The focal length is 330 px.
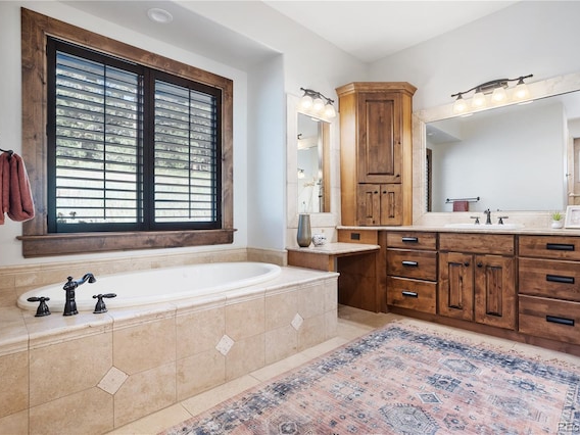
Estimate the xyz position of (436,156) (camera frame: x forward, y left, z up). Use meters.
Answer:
(3.51, -1.59, 0.66)

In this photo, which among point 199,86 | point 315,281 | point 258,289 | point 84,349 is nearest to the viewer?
point 84,349

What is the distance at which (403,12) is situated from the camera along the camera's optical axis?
3.11 metres

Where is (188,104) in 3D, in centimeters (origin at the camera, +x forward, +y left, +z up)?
(308, 95, 106)

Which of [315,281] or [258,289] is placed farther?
[315,281]

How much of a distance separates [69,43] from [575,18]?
13.1 ft

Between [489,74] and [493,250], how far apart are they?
177 cm

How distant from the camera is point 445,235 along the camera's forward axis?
9.41 feet

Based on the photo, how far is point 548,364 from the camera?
2.12 m

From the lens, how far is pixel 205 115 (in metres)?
3.22

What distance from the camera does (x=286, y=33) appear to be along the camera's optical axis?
3160 millimetres

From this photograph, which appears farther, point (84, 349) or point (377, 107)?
point (377, 107)

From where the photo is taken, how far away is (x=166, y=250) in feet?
9.60

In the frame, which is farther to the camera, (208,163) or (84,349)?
(208,163)

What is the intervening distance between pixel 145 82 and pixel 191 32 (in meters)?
0.57

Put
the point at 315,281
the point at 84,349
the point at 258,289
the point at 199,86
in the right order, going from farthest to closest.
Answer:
the point at 199,86 > the point at 315,281 > the point at 258,289 > the point at 84,349

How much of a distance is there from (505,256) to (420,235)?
0.70 meters

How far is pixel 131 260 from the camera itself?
270 centimetres

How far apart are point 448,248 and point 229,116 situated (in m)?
2.46

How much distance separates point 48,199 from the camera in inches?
92.3

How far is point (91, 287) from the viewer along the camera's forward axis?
2.27 metres

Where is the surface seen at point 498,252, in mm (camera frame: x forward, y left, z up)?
(2581, -1676, -283)

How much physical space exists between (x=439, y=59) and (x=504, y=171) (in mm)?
1397
